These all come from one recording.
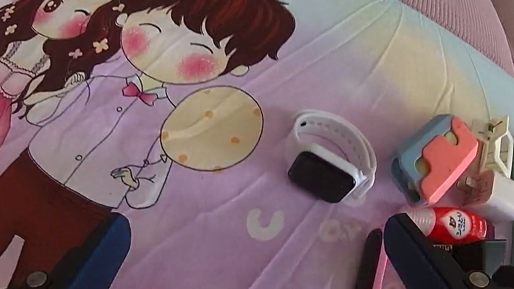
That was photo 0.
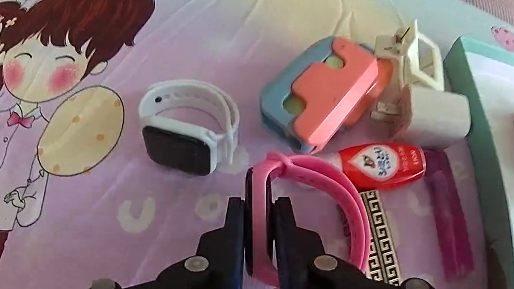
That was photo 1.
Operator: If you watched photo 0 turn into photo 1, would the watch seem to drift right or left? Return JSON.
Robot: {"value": "left"}
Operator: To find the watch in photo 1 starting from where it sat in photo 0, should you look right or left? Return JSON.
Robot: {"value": "left"}
